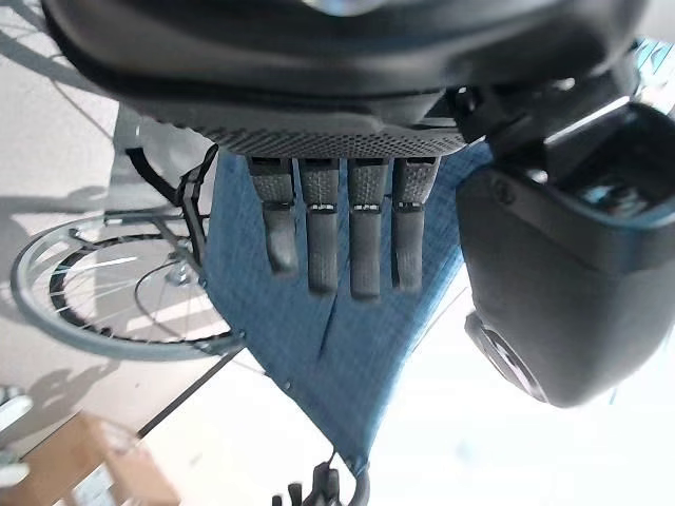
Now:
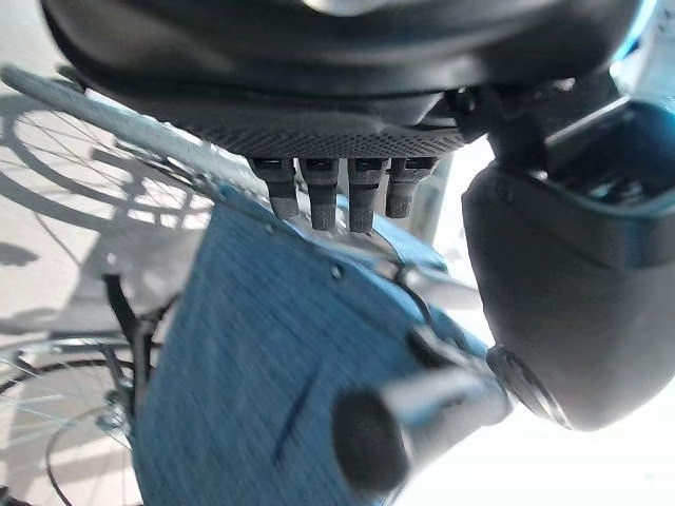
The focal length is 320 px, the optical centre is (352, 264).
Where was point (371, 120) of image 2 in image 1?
on the gripper
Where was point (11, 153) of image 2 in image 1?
out of view
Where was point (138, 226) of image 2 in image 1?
hidden
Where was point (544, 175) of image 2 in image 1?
on the gripper
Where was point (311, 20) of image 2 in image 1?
on the gripper
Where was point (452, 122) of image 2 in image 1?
on the gripper
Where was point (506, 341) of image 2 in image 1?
on the gripper
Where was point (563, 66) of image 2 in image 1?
on the gripper
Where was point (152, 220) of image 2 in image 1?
hidden
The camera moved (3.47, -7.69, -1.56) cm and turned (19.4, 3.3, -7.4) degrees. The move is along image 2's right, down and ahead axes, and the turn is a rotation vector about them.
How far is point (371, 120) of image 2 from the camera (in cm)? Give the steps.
Match in image 1: it moves with the camera, so can't triangulate
Estimated depth ≈ 6.2 cm
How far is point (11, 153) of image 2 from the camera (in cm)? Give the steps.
Match in image 1: out of view, so can't triangulate
Estimated depth ≈ 51.6 cm
